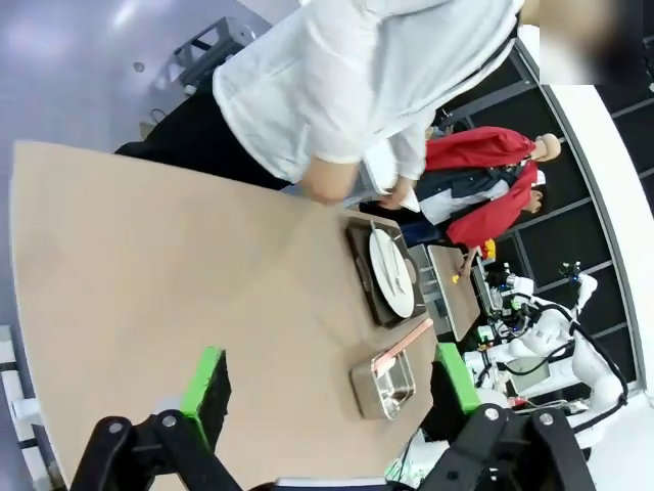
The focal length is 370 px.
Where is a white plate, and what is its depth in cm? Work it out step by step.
Position in the image: (401, 299)
Opposite edges: (375, 230), (407, 317)
Apparent size = sqrt((407 - 375)^2 + (317 - 230)^2) = 93 px
Real size ≈ 25.1 cm
Distance = focal length * real size / apparent size = 370 * 25.1 / 93 = 99.9 cm
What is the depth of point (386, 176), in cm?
143.4
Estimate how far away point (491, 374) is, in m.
1.993
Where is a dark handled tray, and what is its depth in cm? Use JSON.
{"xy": [358, 230], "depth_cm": 94.1}
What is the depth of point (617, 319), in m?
3.341
